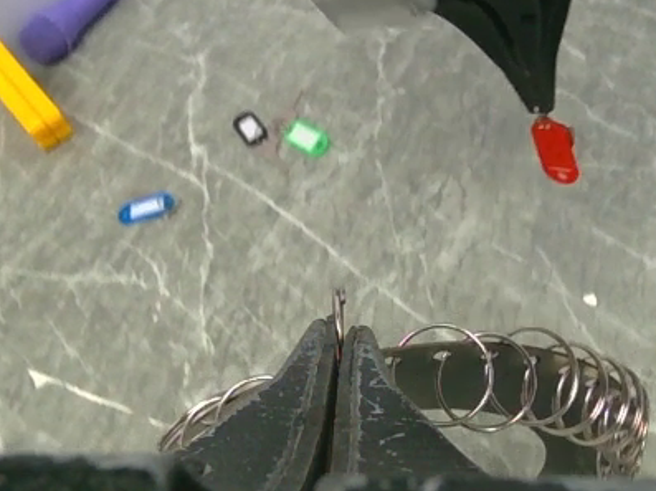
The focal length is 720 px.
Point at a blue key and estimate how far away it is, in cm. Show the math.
Pixel: (146, 209)
Endpoints: (120, 215), (174, 201)
Apparent size = √((174 − 120)² + (215 − 201)²) = 56 px
Actual size ≈ 4.8 cm
Distance = focal length × actual size / apparent size = 720 × 4.8 / 56 = 61.7 cm
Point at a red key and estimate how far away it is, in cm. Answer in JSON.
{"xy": [554, 141], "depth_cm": 39.1}
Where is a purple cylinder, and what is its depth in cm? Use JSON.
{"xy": [53, 33], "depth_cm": 75.3}
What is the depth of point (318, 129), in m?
0.604
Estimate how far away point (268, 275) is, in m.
0.525
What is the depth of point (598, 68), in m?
0.590
